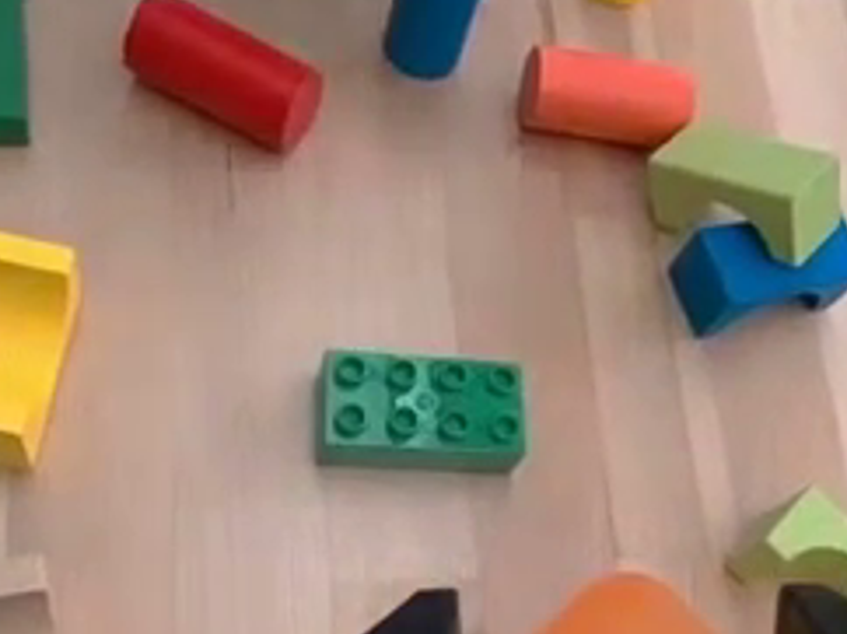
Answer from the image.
- Length of the red block at (197, 61) (longest side)?
[A] 0.064 meters
[B] 0.105 meters
- A
- What's the red block at (197, 61)'s width (metres)?
- 0.029 meters
- Estimate how far from the lens the red block at (197, 61) is.
[A] 0.372 meters
[B] 0.716 meters
[C] 0.194 meters
- A
